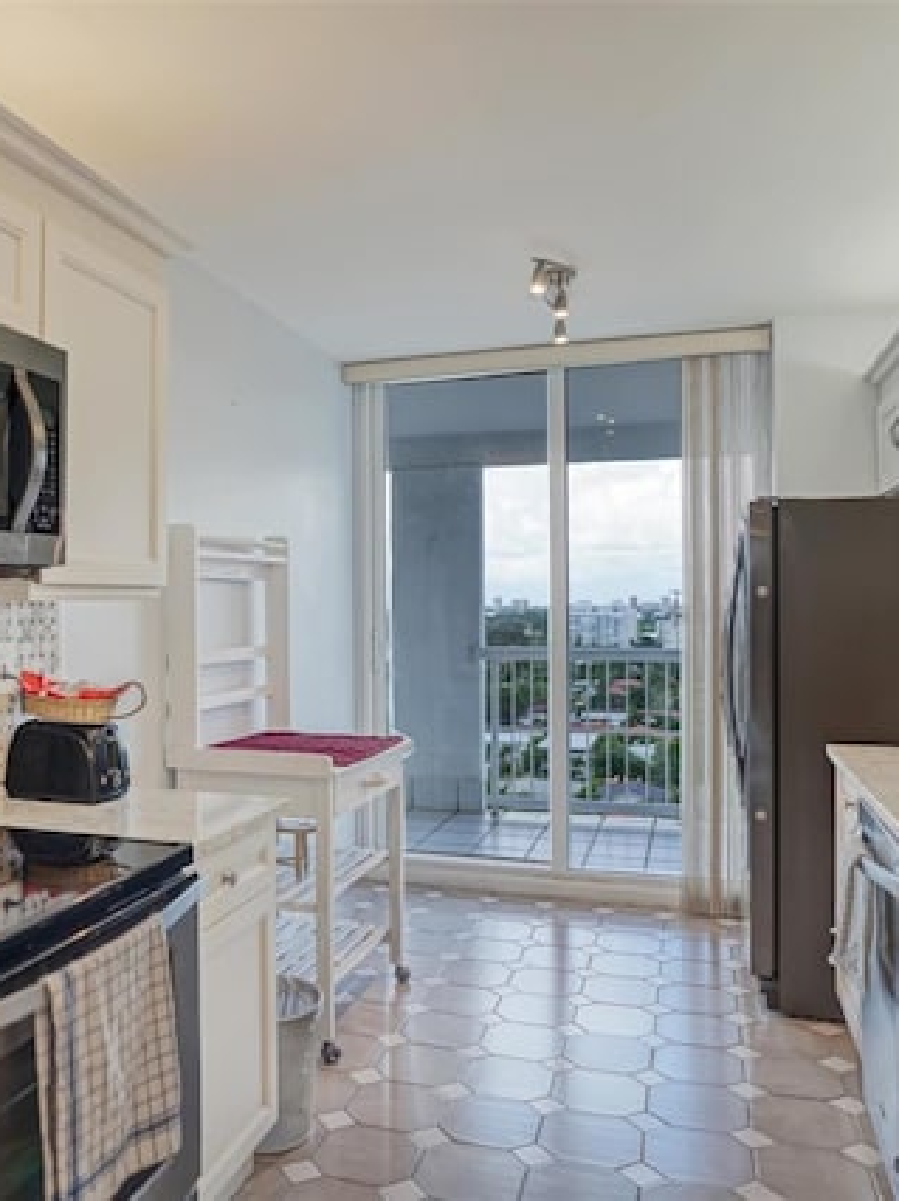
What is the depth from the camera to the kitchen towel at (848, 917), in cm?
262.2
